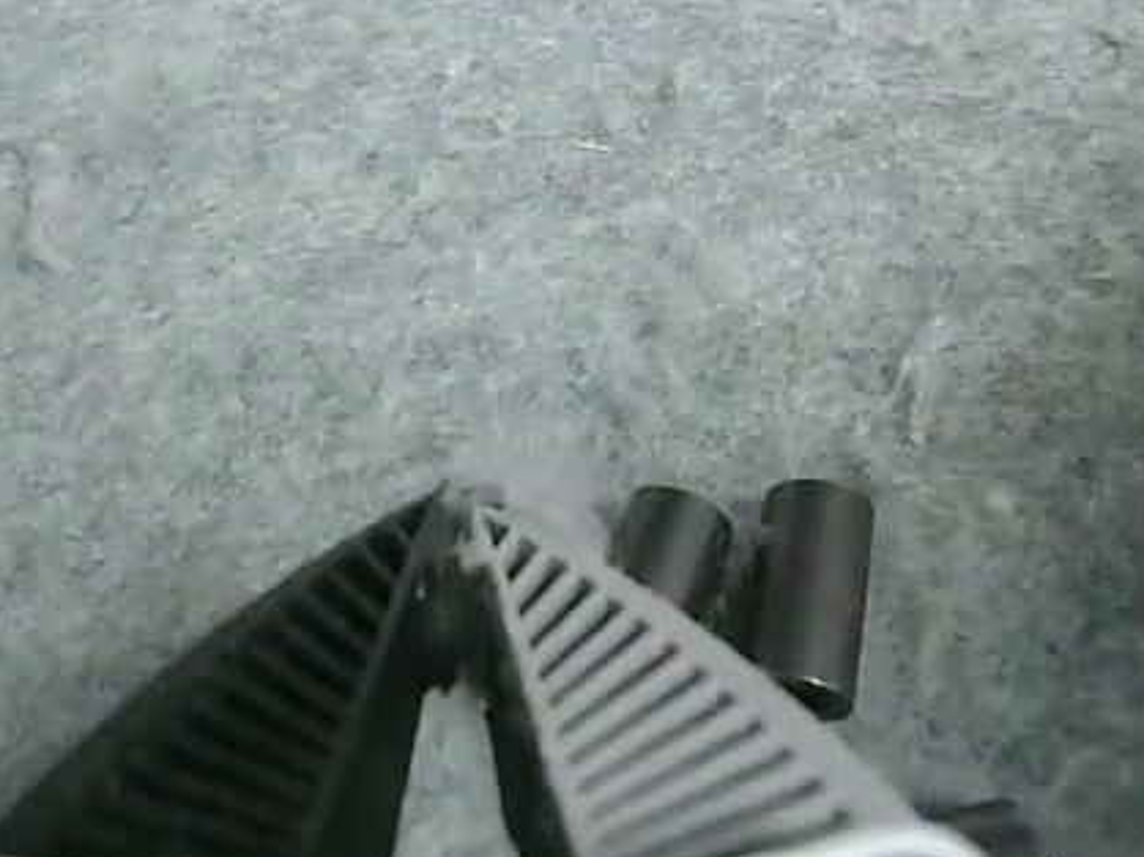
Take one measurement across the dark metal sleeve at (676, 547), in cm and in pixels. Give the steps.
Real size ~ 1.7 cm
Opposite edges: (619, 518), (720, 569)
Size in pixels = sqrt((720 - 619)**2 + (569 - 518)**2) = 113 px
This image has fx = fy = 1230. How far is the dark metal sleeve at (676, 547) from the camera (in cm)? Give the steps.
Depth = focal length * real size / size in pixels = 1230 * 1.7 / 113 = 18.5 cm
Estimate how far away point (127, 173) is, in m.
0.287
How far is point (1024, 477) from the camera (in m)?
0.208
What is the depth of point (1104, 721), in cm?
18.2
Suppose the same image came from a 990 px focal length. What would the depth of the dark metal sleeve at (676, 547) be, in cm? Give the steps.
Depth = focal length * real size / size in pixels = 990 * 1.7 / 113 = 14.9 cm
